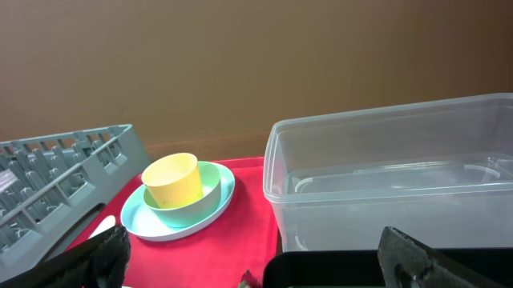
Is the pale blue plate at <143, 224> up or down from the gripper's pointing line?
Down
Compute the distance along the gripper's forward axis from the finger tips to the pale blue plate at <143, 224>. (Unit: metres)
0.230 metres
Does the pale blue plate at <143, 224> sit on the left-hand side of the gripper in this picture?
Yep
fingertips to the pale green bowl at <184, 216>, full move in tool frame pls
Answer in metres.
0.094 metres left, 0.162 metres down and 0.202 metres forward
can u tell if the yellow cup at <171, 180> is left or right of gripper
Left
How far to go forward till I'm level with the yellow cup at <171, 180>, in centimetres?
21.8 centimetres
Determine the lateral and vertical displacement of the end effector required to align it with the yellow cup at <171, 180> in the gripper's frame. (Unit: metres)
0.109 metres left and 0.115 metres down
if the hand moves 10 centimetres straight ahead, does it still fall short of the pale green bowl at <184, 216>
Yep
